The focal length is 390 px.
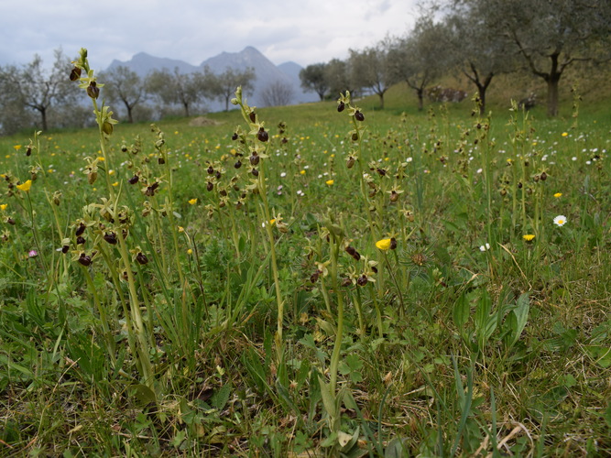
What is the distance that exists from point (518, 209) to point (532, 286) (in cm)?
122

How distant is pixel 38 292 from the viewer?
8.02ft

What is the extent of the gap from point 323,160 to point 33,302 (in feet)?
16.6

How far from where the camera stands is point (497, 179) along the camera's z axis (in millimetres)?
4913

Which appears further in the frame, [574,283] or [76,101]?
[76,101]

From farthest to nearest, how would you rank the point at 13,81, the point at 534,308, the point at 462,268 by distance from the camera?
1. the point at 13,81
2. the point at 462,268
3. the point at 534,308

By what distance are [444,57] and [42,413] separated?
88.7 feet

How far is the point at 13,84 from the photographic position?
39.1m

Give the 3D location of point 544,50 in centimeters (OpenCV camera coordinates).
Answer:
(1000, -747, 1673)

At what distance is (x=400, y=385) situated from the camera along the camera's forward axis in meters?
1.65

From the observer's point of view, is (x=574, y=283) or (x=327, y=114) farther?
(x=327, y=114)

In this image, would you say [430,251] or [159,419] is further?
[430,251]

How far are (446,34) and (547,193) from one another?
23.1 meters

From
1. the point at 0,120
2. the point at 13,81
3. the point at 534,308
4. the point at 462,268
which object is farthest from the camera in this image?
the point at 0,120

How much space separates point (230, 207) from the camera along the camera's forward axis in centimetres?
263

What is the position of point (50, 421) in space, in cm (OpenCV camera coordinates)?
(-102, 77, 154)

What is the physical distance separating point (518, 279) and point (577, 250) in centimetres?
44

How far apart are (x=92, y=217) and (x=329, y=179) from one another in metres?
3.73

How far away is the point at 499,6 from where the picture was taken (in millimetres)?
16873

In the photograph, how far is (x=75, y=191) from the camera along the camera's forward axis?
16.3 feet

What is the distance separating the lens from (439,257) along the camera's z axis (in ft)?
8.56

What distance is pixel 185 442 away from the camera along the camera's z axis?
58.8 inches

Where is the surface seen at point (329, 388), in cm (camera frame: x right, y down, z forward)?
(9, 60, 148)
